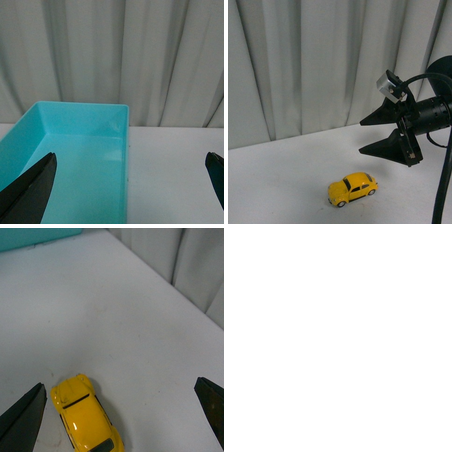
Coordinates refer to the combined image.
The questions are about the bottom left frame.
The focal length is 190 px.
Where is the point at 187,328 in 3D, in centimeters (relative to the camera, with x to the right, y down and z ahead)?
(11.7, -1.8, 29.7)

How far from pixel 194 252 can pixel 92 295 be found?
0.562 feet

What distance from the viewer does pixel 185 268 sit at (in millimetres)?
308

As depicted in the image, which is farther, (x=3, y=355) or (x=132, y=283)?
(x=132, y=283)

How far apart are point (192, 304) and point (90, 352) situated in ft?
0.65

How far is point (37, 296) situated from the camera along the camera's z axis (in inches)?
13.15

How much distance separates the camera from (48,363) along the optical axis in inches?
9.74

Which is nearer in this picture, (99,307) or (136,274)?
(99,307)

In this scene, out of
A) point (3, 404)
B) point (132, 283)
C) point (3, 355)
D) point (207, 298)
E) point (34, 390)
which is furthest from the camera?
point (132, 283)

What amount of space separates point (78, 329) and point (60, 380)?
0.09 meters

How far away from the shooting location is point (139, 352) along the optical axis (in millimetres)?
265

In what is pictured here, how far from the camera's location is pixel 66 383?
20.0 cm

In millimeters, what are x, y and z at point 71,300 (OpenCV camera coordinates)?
(-72, -71, 329)

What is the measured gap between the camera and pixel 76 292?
1.125ft

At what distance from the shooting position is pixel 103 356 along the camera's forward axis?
0.26 meters

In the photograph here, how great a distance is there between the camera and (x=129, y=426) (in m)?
0.20

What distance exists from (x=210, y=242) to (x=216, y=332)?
0.418ft

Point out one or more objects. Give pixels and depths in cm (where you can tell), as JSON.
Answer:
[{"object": "yellow beetle toy", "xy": [84, 416], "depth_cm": 17.3}, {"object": "turquoise bin", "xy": [3, 239]}]
